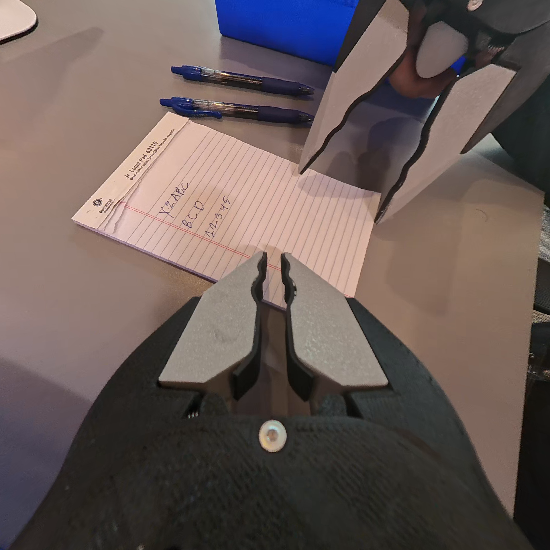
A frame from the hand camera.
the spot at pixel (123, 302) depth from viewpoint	0.150 metres.
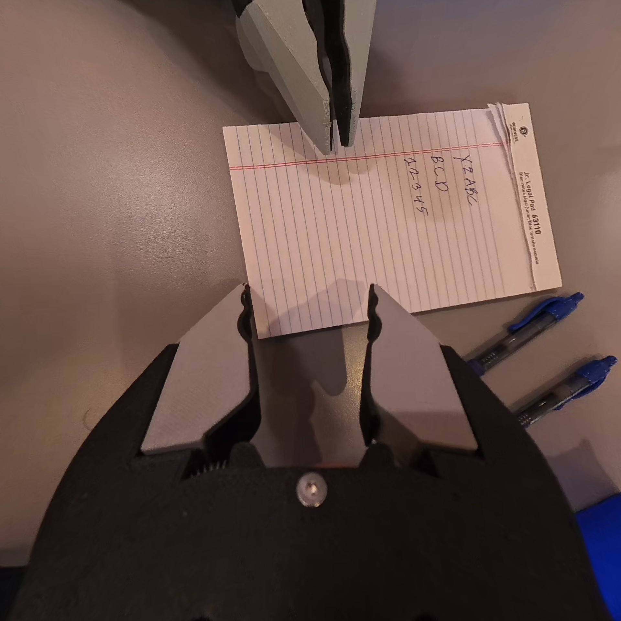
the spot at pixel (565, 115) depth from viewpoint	0.185 metres.
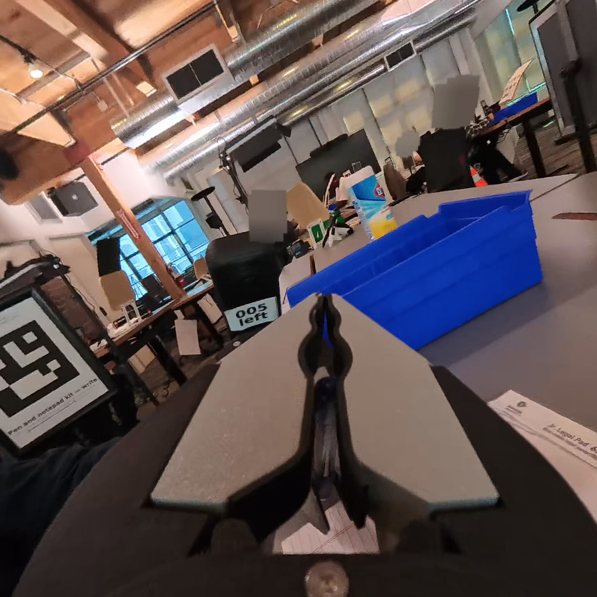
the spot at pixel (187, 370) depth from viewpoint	4.460 metres.
